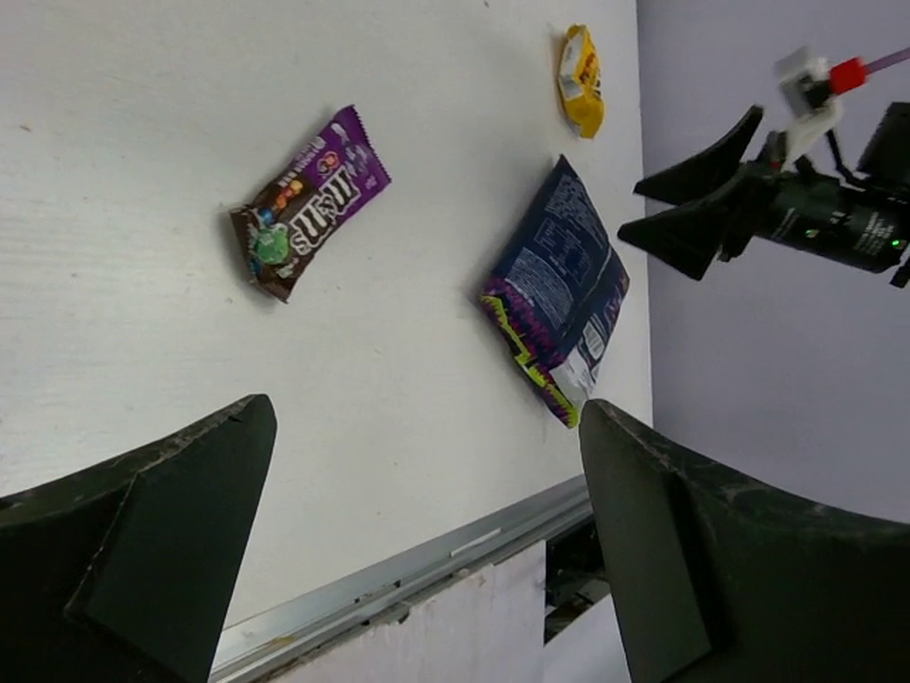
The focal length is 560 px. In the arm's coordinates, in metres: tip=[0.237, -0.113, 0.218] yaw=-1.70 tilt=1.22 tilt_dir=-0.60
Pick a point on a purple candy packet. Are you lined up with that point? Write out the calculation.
Purple candy packet: at (336, 174)
Where the gripper would land if lowered straight down: (120, 405)
Gap right in the image ≈ 0.114 m
Gap up in the image ≈ 0.152 m
Image right, in the arm's axes = (cos(yaw), sin(yaw)) = (cos(-1.70), sin(-1.70)) = (-0.129, -0.992)
Image up, in the arm's axes = (-sin(yaw), cos(yaw)) = (0.992, -0.129)
Move = gap right × image right + gap up × image up = 0.114 × (-0.129, -0.992) + 0.152 × (0.992, -0.129) = (0.136, -0.133) m
New position = tip + move = (0.237, -0.113) + (0.136, -0.133) = (0.373, -0.246) m
Distance to move = √(0.136² + (-0.133)²) = 0.190 m
Lined up (within 0.02 m)? 0.190 ≥ 0.02, so no
